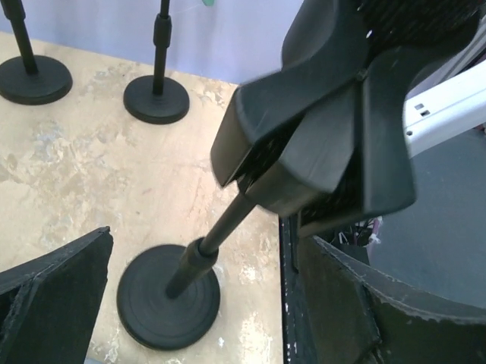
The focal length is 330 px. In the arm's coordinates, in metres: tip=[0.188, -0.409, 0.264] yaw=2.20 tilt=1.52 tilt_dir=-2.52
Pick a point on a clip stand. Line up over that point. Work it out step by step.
Clip stand: at (151, 302)
Going straight down, the gripper lands at: (176, 351)
Gap right in the image ≈ -0.031 m
Gap up in the image ≈ 0.046 m
Image right, in the arm's axes = (cos(yaw), sin(yaw)) = (cos(2.20), sin(2.20)) = (-0.589, 0.808)
Image up, in the arm's axes = (-sin(yaw), cos(yaw)) = (-0.808, -0.589)
Move = gap right · image right + gap up · image up = -0.031 · (-0.589, 0.808) + 0.046 · (-0.808, -0.589) = (-0.019, -0.052) m
New position = tip + move = (0.188, -0.409) + (-0.019, -0.052) = (0.169, -0.461) m
Distance to move = √((-0.019)² + (-0.052)²) = 0.055 m
Lined up before moving (within 0.02 m)? 0.055 ≥ 0.02, so no
